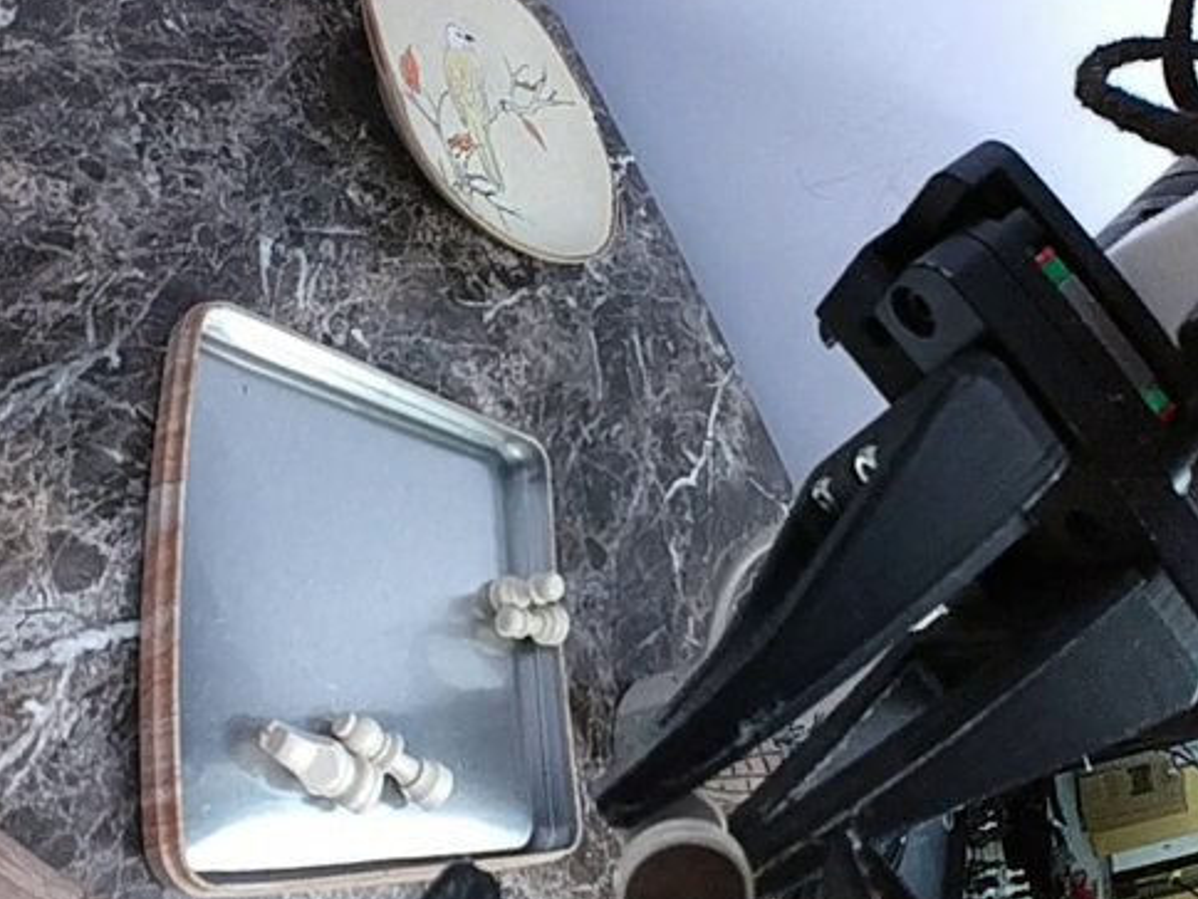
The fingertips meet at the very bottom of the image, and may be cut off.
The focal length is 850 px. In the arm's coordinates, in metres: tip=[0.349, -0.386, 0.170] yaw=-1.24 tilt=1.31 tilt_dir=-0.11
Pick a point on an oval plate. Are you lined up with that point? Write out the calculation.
Oval plate: pixel (486, 105)
Where the gripper would land if lowered straight down: (664, 894)
Error right in the image ≈ 0.055 m (as if seen from straight overhead; perspective puts the point's pixel left of the landing spot)
Error up in the image ≈ 0.379 m
Image right, in the arm's axes = (cos(yaw), sin(yaw)) = (cos(-1.24), sin(-1.24)) = (0.325, -0.946)
Image up, in the arm's axes = (-sin(yaw), cos(yaw)) = (0.946, 0.325)
Move = error right × image right + error up × image up = 0.055 × (0.325, -0.946) + 0.379 × (0.946, 0.325) = (0.376, 0.071) m
New position = tip + move = (0.349, -0.386) + (0.376, 0.071) = (0.725, -0.315) m
Distance to move = √(0.376² + 0.071²) = 0.383 m
Lined up (within 0.02 m)? 0.383 ≥ 0.02, so no
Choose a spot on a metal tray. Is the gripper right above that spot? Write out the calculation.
Metal tray: pixel (337, 508)
Where the gripper would land if lowered straight down: (664, 894)
Error right in the image ≈ 0.046 m (as if seen from straight overhead; perspective puts the point's pixel left of the landing spot)
Error up in the image ≈ 0.133 m
Image right, in the arm's axes = (cos(yaw), sin(yaw)) = (cos(-1.24), sin(-1.24)) = (0.325, -0.946)
Image up, in the arm's axes = (-sin(yaw), cos(yaw)) = (0.946, 0.325)
Move = error right × image right + error up × image up = 0.046 × (0.325, -0.946) + 0.133 × (0.946, 0.325) = (0.141, 0.000) m
New position = tip + move = (0.349, -0.386) + (0.141, 0.000) = (0.490, -0.386) m
Distance to move = √(0.141² + 0.000²) = 0.141 m
Lined up (within 0.02 m)? 0.141 ≥ 0.02, so no
